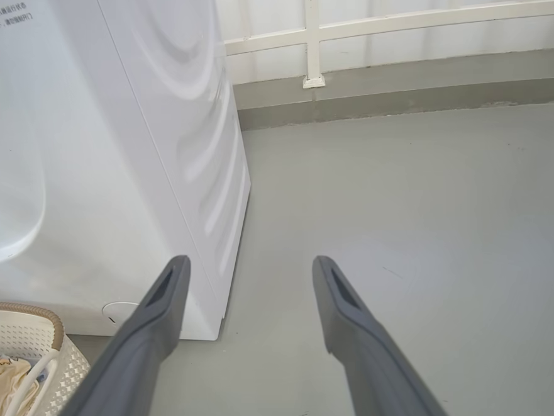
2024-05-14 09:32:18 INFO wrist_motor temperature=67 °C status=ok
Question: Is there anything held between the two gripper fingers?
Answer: No, nothing is held.

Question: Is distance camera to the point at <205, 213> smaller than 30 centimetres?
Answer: no

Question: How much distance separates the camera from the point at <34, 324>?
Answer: approx. 40.2 centimetres

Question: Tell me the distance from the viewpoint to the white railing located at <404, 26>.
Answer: approx. 88.4 centimetres

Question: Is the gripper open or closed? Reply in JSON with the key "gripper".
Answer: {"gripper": "open"}

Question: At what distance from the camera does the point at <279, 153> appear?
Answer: approx. 85.2 centimetres

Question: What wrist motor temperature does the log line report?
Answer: The log line reports a wrist motor temperature of 67 °C.

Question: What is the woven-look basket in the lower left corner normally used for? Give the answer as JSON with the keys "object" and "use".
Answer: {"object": "basket", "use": "holding or carrying items such as laundry"}

